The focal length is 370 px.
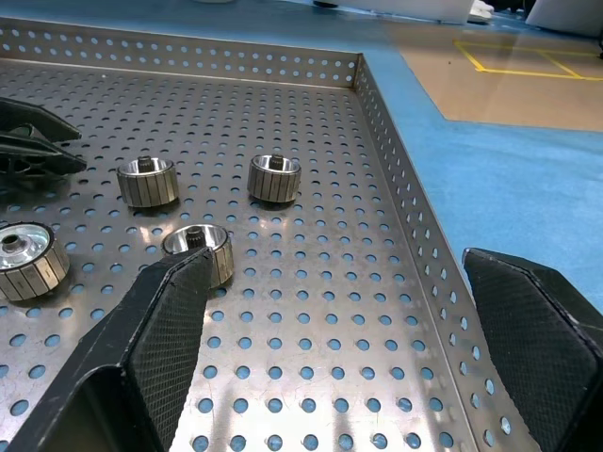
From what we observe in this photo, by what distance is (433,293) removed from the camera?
0.21m

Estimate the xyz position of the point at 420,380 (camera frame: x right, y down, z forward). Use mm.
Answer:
(60, 75, 177)

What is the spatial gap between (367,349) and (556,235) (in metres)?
0.17

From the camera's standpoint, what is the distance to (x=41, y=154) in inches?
9.15

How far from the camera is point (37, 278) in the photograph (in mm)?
177

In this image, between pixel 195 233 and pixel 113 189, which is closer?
pixel 195 233

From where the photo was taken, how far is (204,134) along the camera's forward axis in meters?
0.32

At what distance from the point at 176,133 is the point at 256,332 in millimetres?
203

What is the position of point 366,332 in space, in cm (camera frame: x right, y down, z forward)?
(3.7, 5.6, 19.4)

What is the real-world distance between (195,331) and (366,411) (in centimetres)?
11.3

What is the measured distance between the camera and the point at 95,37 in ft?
1.24

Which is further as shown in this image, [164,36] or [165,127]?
[164,36]

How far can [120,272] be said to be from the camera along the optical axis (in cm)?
20.6

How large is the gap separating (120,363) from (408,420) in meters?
0.15

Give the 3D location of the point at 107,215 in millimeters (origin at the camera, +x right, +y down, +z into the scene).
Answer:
(-122, -7, 238)

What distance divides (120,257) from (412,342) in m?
0.17

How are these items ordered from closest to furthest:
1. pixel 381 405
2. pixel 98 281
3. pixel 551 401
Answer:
1. pixel 551 401
2. pixel 381 405
3. pixel 98 281

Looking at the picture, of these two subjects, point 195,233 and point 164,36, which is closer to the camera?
point 195,233

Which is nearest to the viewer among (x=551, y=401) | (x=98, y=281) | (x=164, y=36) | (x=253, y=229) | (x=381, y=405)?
(x=551, y=401)

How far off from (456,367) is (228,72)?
36.3cm

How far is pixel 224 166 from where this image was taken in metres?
0.29

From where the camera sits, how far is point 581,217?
27.6 centimetres

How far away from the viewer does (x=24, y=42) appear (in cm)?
37.7
